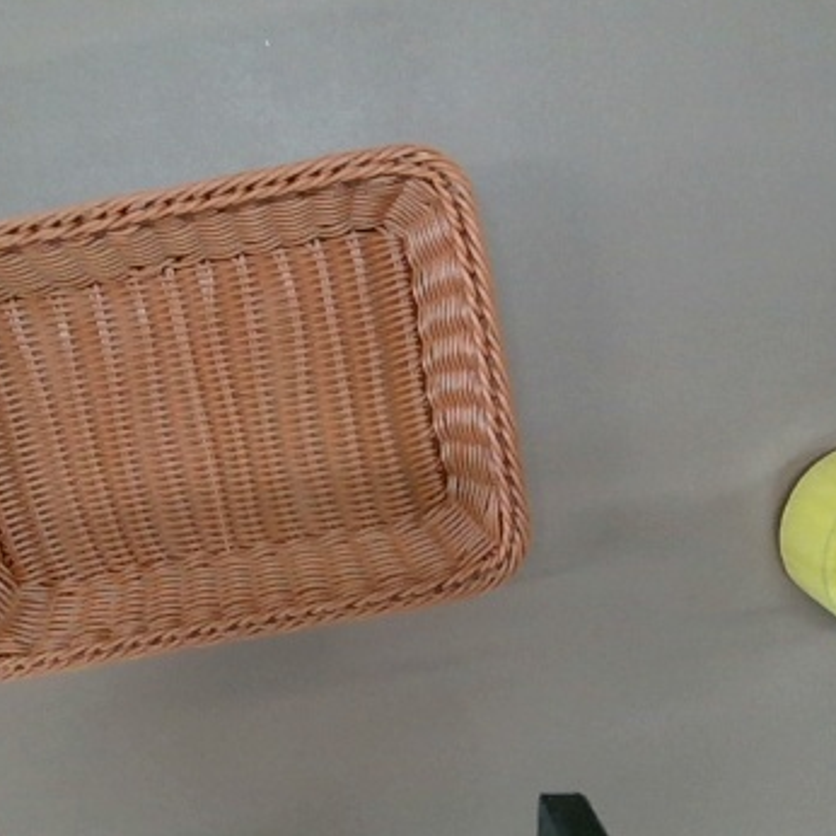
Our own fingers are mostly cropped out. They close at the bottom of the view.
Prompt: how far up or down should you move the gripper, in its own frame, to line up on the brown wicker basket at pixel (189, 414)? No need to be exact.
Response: 2 inches up

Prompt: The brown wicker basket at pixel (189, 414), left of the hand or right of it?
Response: left

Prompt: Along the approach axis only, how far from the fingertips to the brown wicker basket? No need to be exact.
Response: 15 inches

